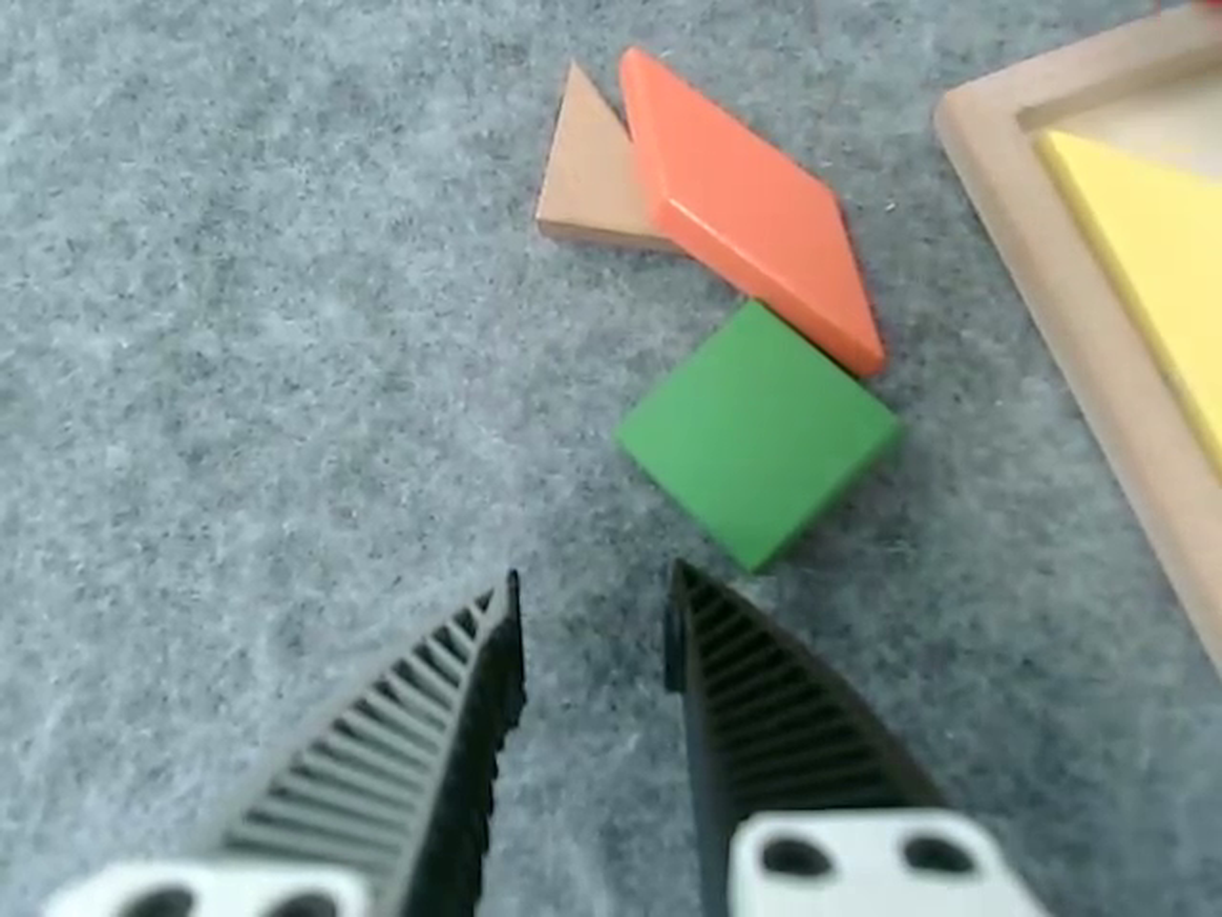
1. Of the tan triangle at 583,176 and the green square at 760,434, which sits deeper in the scene?
A. the tan triangle B. the green square
A
2. What's the depth to the orange parallelogram at 749,209?
A. 14.9cm B. 25.0cm
A
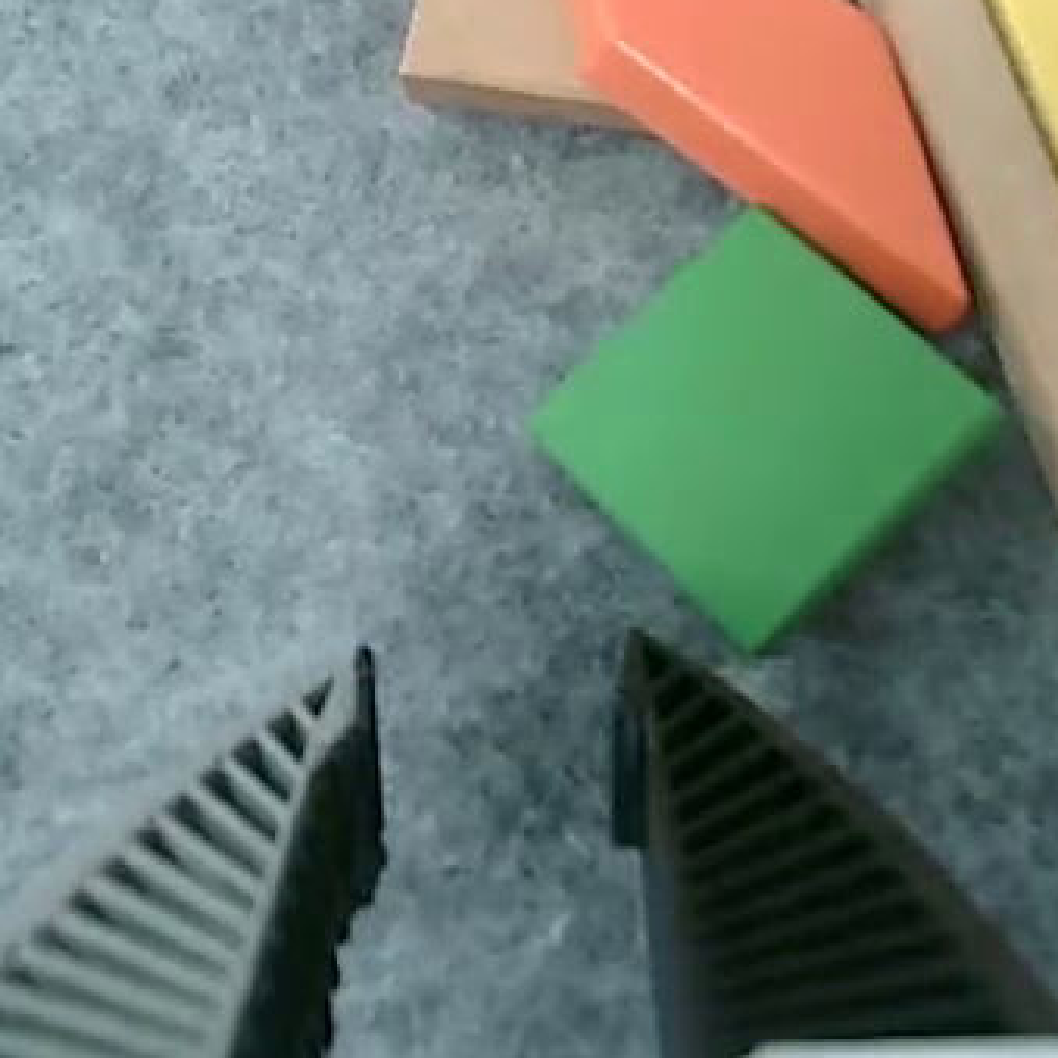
3. What's the depth to the orange parallelogram at 741,54?
A. 6.8cm B. 14.6cm
B
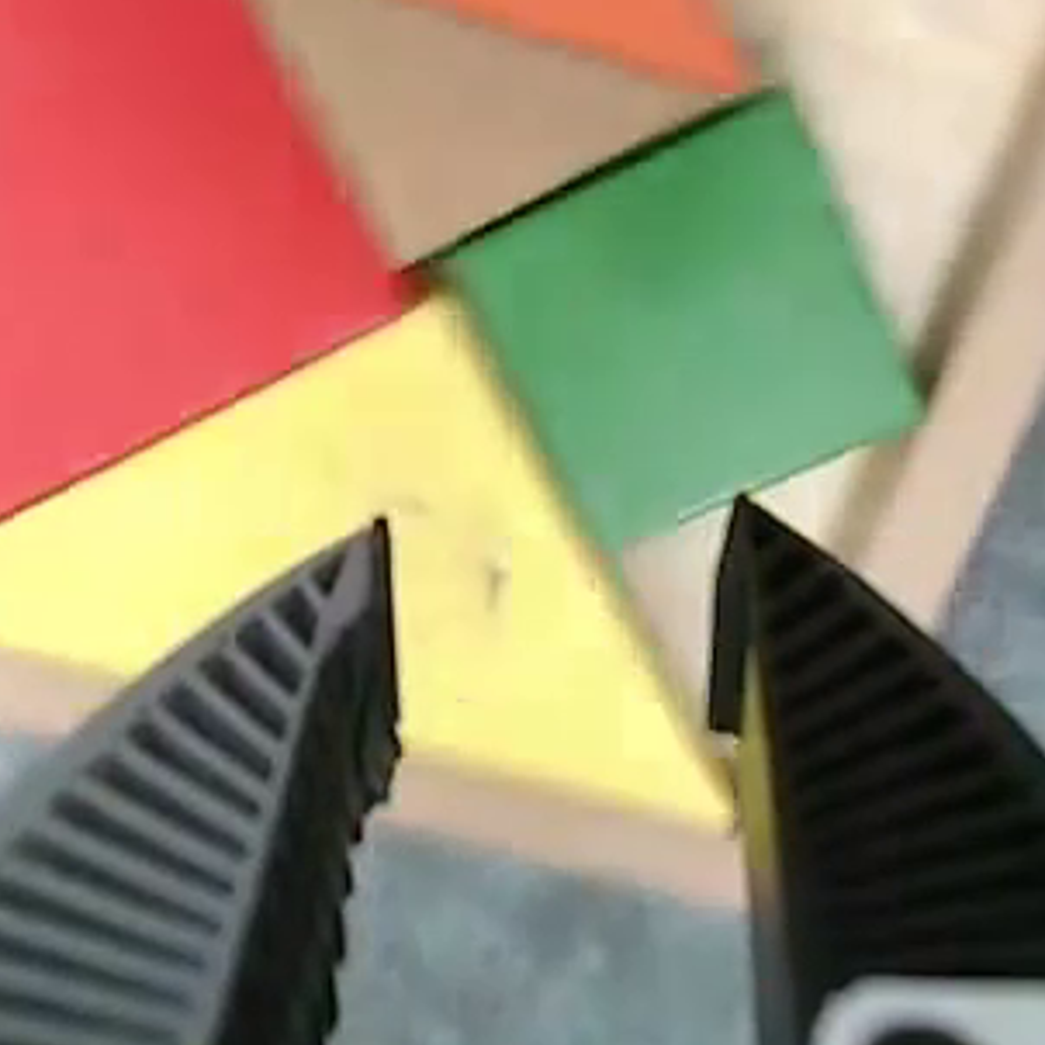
4. What's the depth to the red triangle at 67,202?
A. 24.6cm B. 8.1cm C. 14.1cm
C
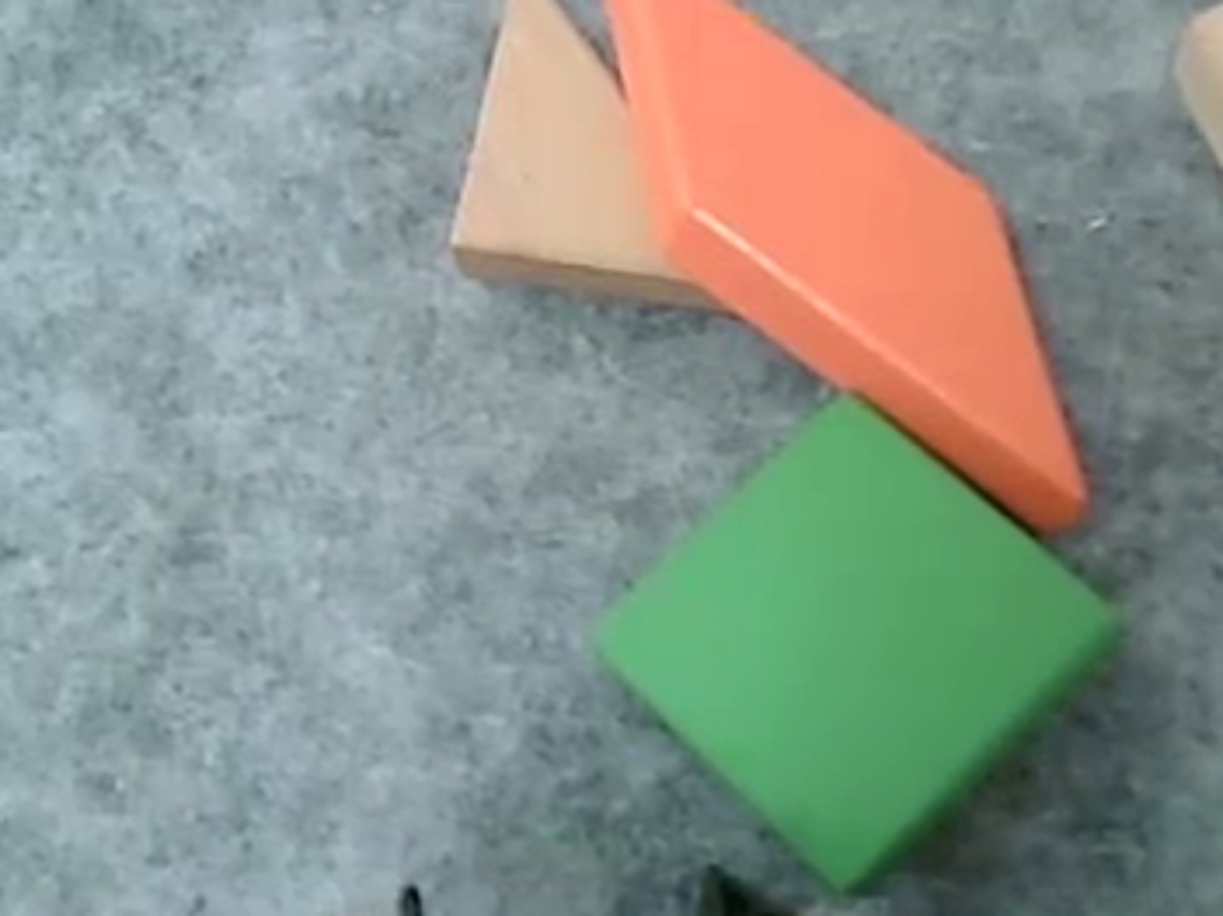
5. What's the depth to the green square at 862,639?
A. 28.8cm B. 13.9cm
B
